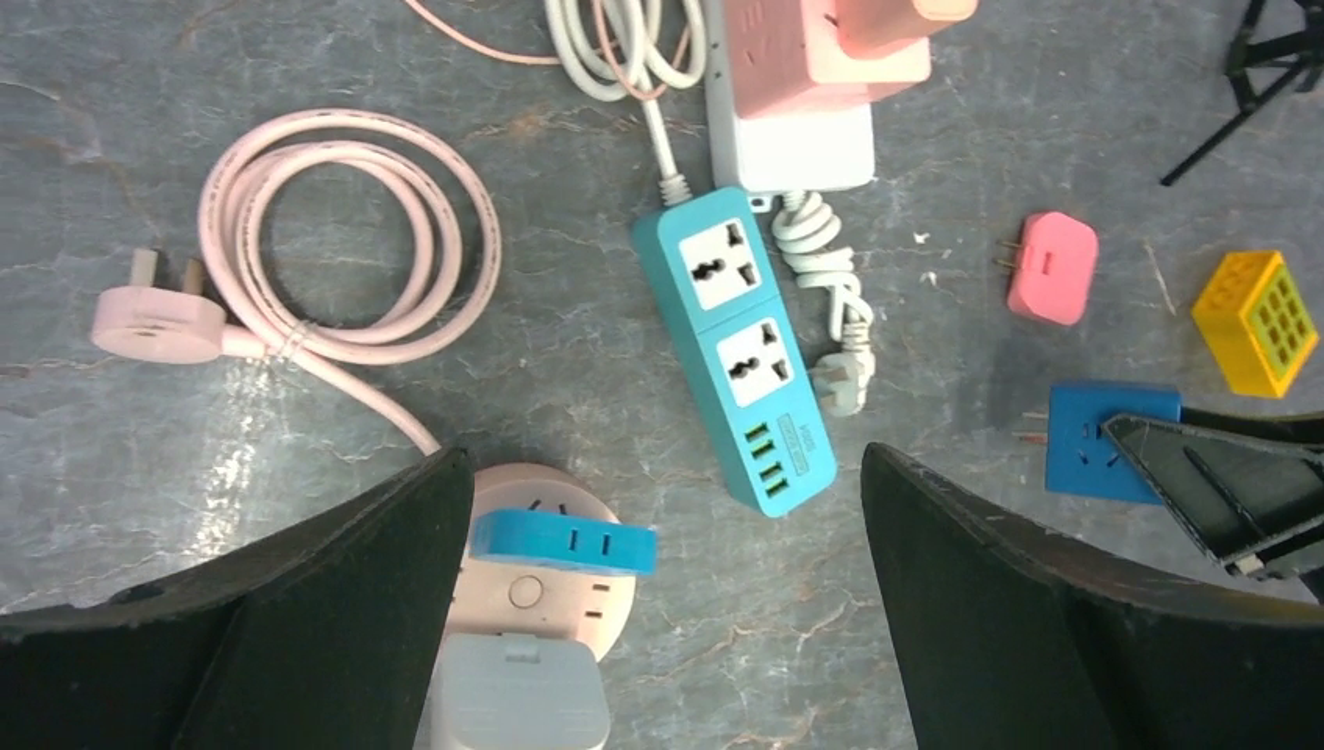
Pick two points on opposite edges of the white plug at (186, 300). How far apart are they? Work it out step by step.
Physical size ~ 3.9 cm
Edges: (173, 363), (196, 259)
Size in pixels = sqrt((196 - 173)**2 + (363 - 259)**2) = 107 px
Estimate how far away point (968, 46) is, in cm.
39.1
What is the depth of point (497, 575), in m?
0.282
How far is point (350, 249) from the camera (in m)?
0.273
